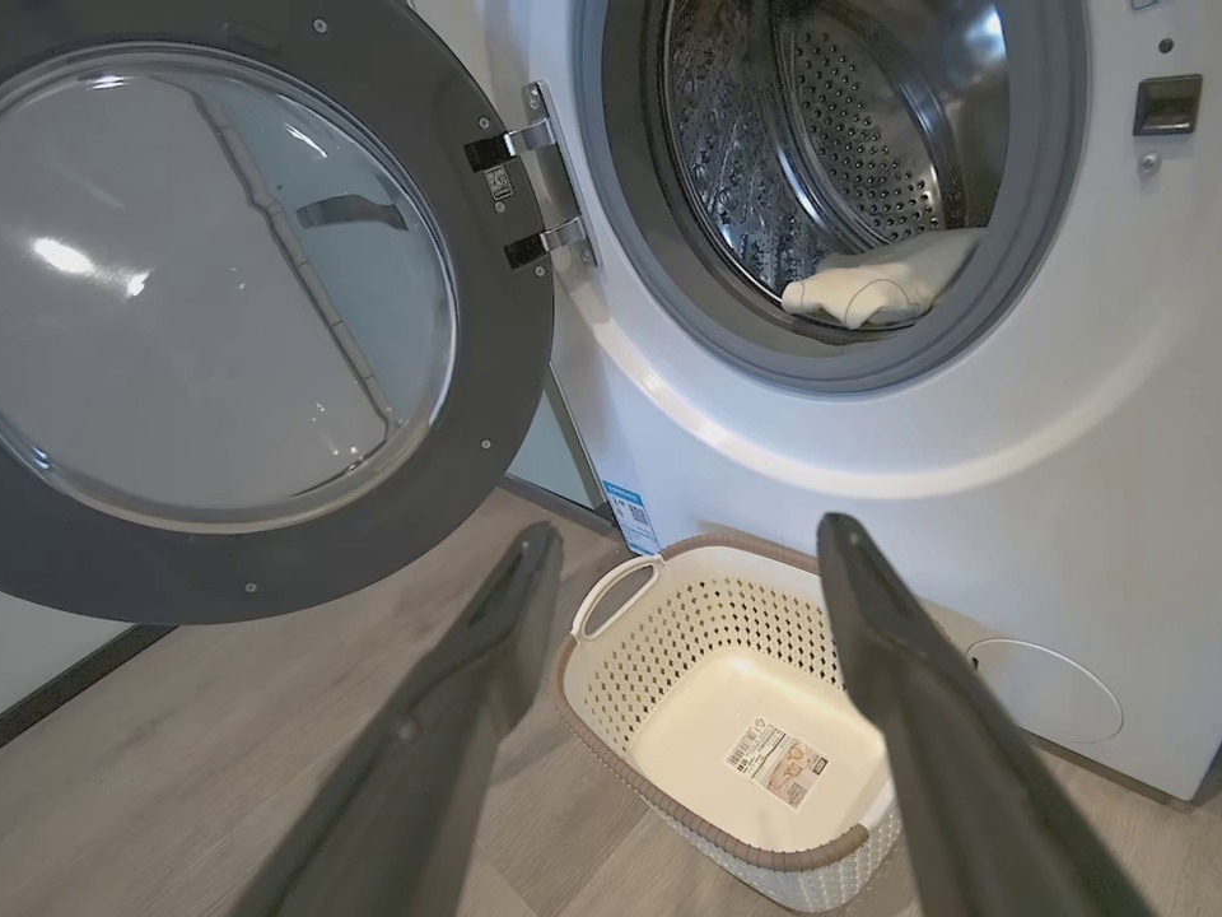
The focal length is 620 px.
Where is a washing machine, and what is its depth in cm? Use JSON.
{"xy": [266, 231], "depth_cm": 37.1}
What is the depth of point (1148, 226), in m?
0.251
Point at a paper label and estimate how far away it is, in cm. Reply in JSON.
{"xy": [775, 759], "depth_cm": 52.7}
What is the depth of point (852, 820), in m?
0.475
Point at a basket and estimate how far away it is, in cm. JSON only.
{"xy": [702, 698], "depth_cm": 59.4}
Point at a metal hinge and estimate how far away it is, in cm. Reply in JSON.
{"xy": [532, 142], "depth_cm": 43.6}
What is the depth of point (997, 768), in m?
0.061
